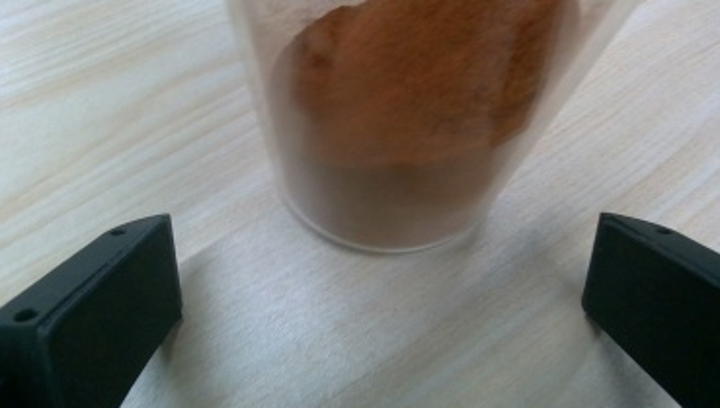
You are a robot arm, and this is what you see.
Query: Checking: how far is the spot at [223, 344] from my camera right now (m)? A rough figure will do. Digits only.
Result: 0.12
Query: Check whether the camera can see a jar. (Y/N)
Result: Y
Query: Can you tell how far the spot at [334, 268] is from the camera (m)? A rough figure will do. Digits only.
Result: 0.13
